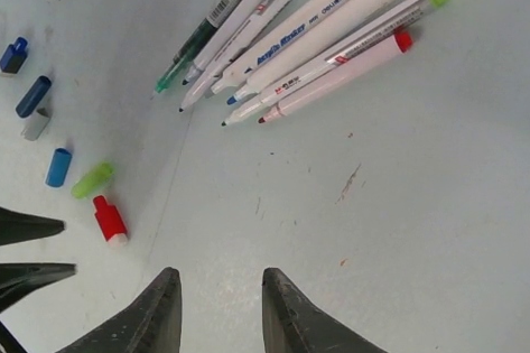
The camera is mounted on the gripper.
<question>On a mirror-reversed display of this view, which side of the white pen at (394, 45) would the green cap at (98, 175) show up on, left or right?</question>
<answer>right</answer>
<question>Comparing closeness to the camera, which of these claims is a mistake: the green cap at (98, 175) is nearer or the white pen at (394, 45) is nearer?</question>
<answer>the green cap is nearer</answer>
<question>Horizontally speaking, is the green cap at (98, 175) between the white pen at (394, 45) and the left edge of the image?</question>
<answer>yes</answer>
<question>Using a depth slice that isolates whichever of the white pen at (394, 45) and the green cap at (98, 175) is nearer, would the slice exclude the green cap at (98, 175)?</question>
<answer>yes</answer>
